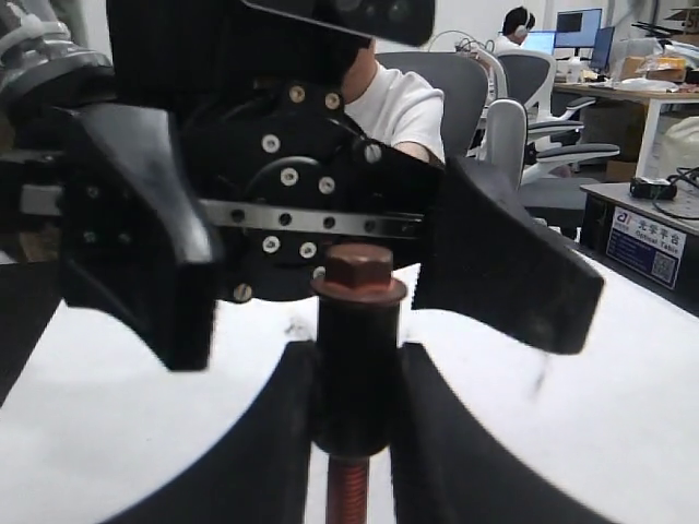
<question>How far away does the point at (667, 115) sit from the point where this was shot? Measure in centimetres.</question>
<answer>Approx. 283.7 cm.</answer>
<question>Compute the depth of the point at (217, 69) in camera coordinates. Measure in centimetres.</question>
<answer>Approx. 15.9 cm.</answer>
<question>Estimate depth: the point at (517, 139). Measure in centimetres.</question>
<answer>Approx. 121.8 cm.</answer>
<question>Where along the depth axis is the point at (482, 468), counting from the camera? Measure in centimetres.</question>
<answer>Approx. 7.2 cm.</answer>
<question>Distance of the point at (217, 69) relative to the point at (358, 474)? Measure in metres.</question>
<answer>Approx. 0.118 m.</answer>
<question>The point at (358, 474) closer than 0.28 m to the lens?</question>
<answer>Yes.</answer>
